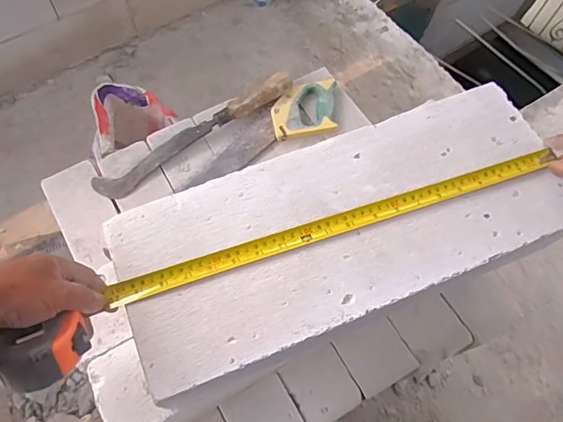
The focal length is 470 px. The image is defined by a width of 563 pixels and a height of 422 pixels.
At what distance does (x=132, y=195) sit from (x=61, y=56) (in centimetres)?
104.3

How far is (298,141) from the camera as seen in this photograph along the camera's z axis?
0.879 m

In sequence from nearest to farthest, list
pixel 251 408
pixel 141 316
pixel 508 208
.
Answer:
1. pixel 141 316
2. pixel 508 208
3. pixel 251 408

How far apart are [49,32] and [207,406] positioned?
53.47 inches

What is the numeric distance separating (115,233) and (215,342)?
0.155 metres

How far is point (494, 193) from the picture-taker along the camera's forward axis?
525 millimetres

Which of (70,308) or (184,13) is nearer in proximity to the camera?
(70,308)

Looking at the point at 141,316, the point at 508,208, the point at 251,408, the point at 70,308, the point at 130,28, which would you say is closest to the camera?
the point at 70,308

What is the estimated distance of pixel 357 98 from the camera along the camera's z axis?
1719 mm

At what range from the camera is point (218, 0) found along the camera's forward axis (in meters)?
1.784

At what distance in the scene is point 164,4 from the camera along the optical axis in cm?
166.9

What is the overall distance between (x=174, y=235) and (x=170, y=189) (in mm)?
370

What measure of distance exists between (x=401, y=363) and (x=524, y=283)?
0.875 m

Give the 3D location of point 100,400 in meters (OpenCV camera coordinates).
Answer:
(-0.201, 0.210, 0.505)

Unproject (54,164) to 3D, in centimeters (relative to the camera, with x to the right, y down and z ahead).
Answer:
(-78.5, -16.2, 156.6)

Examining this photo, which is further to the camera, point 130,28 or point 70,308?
point 130,28

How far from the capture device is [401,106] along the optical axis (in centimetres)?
170.9

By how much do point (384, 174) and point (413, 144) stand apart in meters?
0.053

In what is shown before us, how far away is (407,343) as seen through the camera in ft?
2.448

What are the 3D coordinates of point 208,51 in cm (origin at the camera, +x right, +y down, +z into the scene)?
(-28.0, -61.0, 176.2)

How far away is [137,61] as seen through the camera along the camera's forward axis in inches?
66.57

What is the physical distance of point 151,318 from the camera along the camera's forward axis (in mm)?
442
